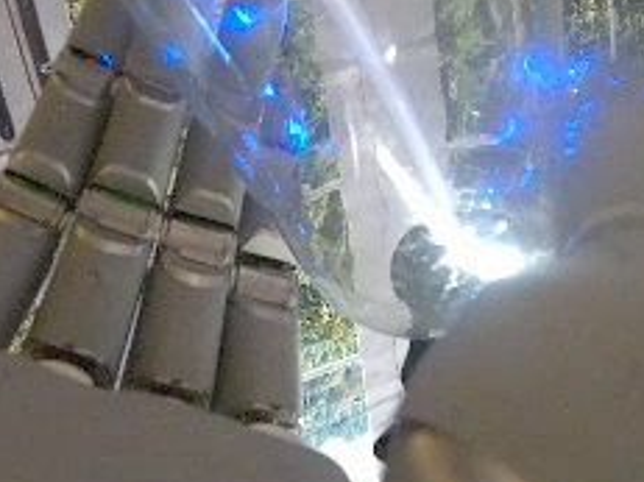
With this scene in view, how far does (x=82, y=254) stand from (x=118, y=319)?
12 millimetres

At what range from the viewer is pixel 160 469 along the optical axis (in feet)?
0.206

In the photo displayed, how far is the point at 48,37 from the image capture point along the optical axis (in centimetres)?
52.3

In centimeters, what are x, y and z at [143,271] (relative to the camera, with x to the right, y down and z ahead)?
(-3.1, 0.5, 10.5)

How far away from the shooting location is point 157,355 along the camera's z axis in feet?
0.322

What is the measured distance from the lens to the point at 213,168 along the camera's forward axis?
11.5 cm

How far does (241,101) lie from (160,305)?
0.112 feet

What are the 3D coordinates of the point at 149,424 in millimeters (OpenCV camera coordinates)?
(-19, 19, 68)

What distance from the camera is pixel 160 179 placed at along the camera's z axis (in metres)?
0.109

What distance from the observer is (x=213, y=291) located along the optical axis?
10.9 centimetres

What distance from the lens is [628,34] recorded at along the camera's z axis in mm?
822

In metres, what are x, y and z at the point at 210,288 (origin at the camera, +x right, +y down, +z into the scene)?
(-0.020, 0.008, 0.109)

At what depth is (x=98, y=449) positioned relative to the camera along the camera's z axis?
0.062m

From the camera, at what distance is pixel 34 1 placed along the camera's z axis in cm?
51.1
